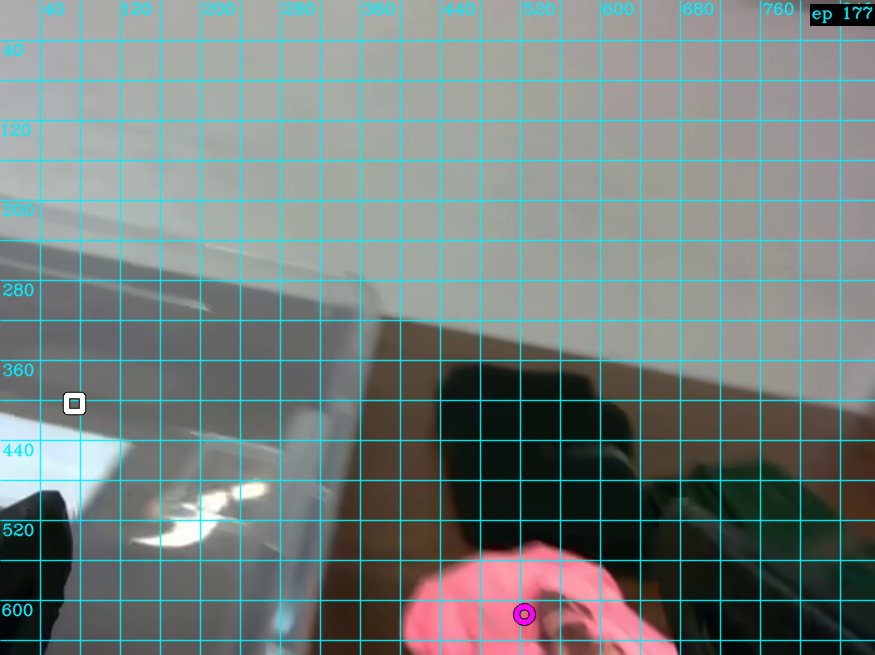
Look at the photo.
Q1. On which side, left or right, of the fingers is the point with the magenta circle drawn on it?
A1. Right.

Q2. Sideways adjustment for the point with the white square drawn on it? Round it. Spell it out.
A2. Left nineteen centimetres.

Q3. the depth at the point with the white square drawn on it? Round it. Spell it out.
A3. Forty centimetres.

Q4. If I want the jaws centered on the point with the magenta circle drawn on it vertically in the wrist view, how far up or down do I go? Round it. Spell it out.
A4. Down sixteen centimetres.

